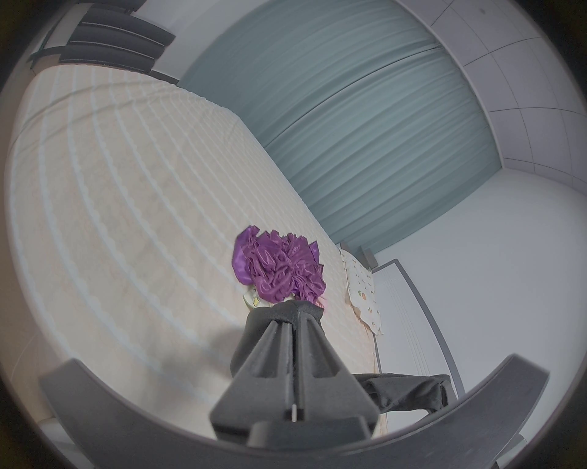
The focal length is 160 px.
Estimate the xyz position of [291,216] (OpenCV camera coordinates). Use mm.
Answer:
(-4, -104, 903)

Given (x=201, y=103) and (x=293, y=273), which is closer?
(x=293, y=273)

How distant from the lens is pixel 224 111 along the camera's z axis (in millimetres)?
942

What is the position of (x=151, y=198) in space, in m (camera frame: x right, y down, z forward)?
(-0.298, -0.076, 0.261)

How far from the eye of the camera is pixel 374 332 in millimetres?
931

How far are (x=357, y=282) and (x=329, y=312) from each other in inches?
19.12

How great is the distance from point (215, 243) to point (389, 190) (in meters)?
1.708

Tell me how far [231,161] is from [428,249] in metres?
1.773

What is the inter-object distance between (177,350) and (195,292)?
0.356ft

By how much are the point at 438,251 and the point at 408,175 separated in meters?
0.820

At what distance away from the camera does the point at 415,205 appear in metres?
1.476

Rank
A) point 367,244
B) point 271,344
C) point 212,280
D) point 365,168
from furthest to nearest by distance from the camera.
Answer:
point 367,244 > point 365,168 > point 212,280 > point 271,344

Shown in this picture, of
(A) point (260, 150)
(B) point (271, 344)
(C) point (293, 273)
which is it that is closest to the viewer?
(B) point (271, 344)

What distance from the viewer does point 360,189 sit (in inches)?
60.56

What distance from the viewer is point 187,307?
0.234 meters

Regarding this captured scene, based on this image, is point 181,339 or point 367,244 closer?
point 181,339

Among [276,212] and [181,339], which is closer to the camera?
[181,339]

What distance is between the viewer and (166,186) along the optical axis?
30.6cm

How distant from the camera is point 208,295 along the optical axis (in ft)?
0.921

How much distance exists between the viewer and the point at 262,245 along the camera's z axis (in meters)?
0.399

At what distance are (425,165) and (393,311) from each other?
147.1 centimetres

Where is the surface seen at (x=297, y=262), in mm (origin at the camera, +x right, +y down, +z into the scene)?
(15, 92, 508)

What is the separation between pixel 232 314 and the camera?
30.2cm
